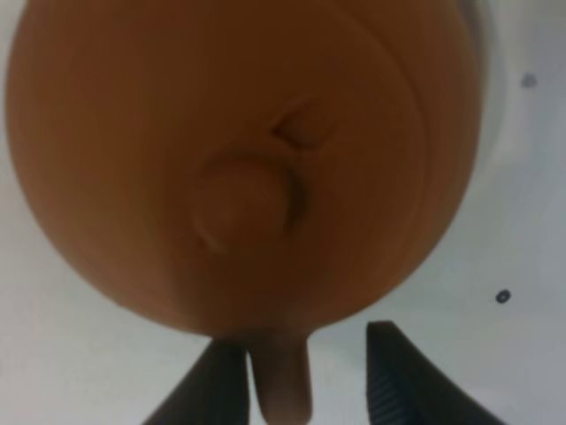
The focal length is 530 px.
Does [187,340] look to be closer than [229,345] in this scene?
No

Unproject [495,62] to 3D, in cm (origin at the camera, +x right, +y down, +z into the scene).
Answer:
(6.0, -4.3, 15.0)

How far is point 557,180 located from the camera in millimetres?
165

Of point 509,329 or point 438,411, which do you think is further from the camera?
point 509,329

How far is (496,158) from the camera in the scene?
0.163 meters

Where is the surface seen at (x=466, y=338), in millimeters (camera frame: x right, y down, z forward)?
(66, 43, 190)

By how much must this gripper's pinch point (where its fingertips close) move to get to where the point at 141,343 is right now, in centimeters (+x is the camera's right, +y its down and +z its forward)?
(-5.2, 1.2, 6.0)

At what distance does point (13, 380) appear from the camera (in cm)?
18.9

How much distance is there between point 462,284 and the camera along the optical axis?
181 millimetres

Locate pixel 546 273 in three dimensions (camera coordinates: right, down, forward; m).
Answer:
(0.088, 0.019, 0.179)

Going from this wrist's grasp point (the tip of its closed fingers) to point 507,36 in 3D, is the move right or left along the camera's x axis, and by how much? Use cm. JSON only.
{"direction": "right", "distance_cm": 5.7}

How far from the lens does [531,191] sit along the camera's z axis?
0.167 metres

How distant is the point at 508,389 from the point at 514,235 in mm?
63

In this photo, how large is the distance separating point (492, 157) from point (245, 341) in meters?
0.099

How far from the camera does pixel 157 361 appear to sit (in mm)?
183

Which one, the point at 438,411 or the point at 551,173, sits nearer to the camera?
the point at 438,411

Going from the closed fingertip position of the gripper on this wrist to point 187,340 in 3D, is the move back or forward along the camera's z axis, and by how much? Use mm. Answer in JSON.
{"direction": "forward", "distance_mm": 61}

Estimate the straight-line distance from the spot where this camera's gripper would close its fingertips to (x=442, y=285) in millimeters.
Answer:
80

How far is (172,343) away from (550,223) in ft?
0.425

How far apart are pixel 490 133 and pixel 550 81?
2.1 centimetres

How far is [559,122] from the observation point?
157 mm

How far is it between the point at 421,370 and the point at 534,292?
4.29 inches

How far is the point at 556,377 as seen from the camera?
19.7 cm

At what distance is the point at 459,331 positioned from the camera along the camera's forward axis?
0.189 metres
